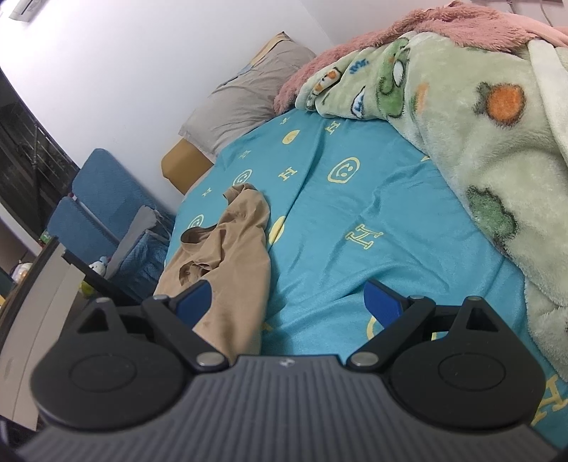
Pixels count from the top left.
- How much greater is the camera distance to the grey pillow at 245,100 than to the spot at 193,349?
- 37.9 inches
